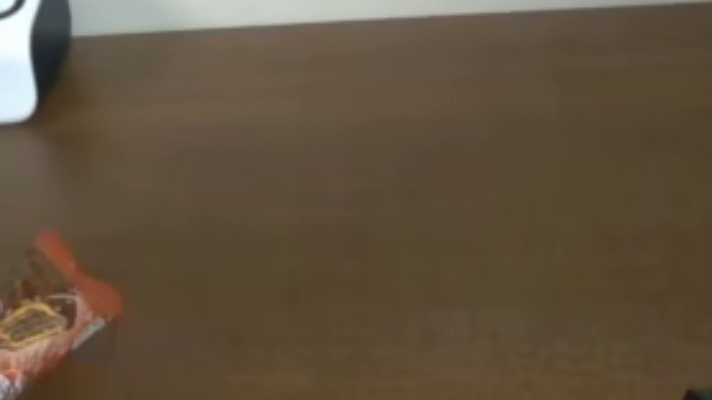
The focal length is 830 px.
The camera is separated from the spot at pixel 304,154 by 46 cm.
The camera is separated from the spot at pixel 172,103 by 52 cm.
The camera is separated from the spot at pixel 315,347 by 34 cm.
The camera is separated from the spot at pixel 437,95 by 52 cm.
